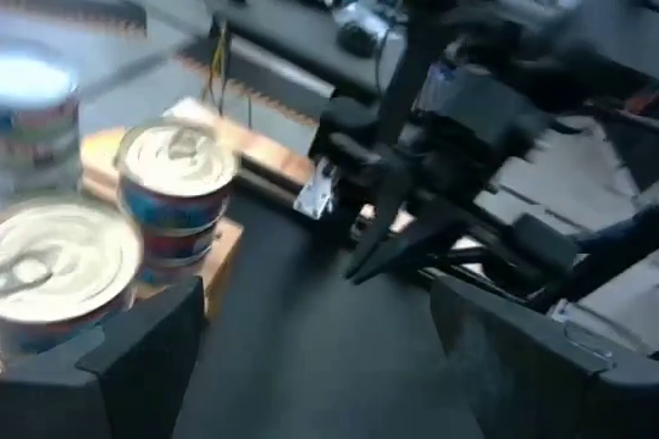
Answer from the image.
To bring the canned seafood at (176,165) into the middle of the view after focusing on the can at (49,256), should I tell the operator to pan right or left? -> right
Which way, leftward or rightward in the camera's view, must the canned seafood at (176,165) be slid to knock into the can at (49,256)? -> leftward
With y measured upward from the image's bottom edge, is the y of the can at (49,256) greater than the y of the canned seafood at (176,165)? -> no
